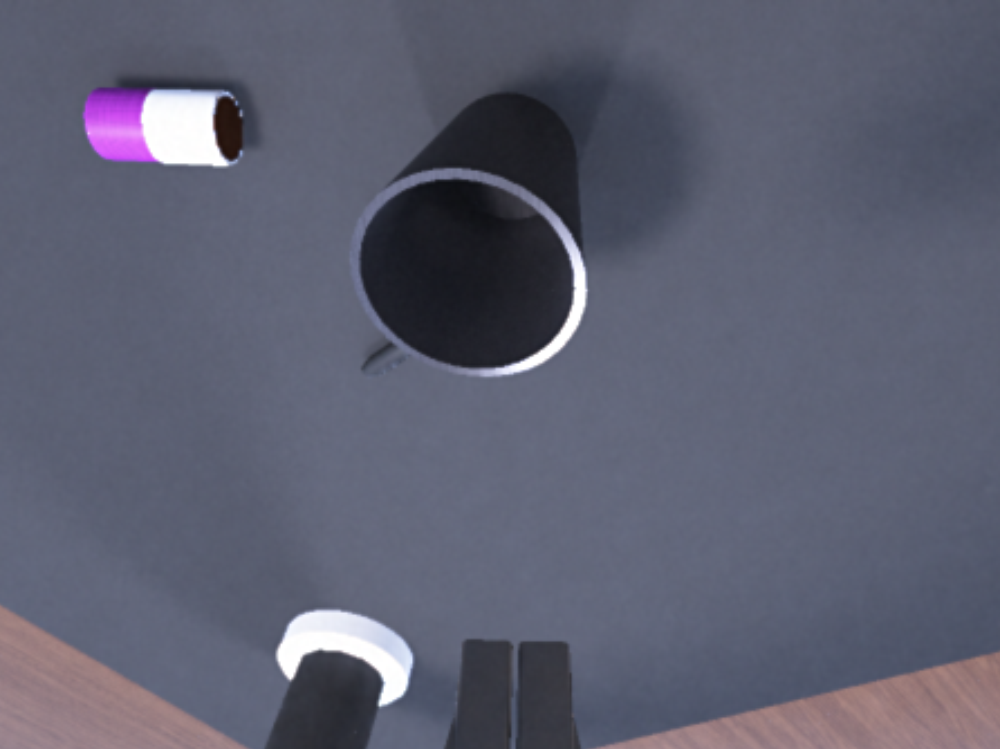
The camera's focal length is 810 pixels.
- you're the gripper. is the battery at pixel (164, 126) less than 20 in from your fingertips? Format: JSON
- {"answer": true}
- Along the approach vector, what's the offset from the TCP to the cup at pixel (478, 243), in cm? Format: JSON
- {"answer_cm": 19.9}
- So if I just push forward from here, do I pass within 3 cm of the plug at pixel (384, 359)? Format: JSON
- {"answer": false}
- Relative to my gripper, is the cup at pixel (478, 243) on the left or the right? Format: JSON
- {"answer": "left"}
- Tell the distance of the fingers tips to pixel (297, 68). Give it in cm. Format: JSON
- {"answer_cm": 24.8}
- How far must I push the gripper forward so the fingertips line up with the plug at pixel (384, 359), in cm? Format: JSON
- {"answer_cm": 23.5}
